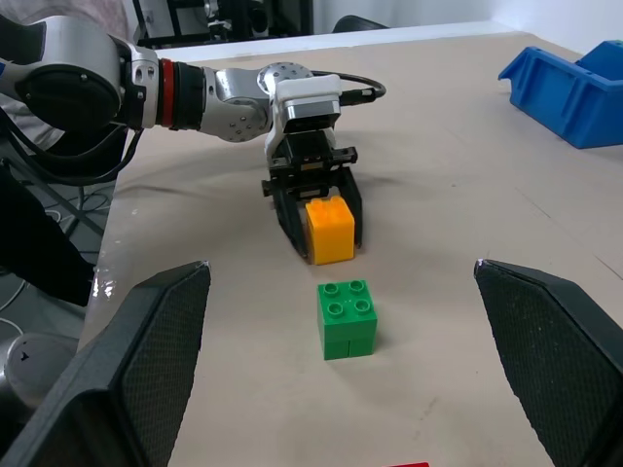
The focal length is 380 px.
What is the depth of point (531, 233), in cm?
33.5
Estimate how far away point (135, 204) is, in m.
0.387
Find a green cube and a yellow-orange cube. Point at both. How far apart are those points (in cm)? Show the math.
Green cube: at (347, 316), depth ~ 22.2 cm
Yellow-orange cube: at (329, 218), depth ~ 29.2 cm
Offset across the image ~ 6.0 cm
Depth offset = 29.2 - 22.2 = 7.0 cm
Total distance = sqrt(offset across the image**2 + depth offset**2) = sqrt(6.0**2 + 7.0**2) = 9.2 cm
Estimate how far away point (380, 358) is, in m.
0.246
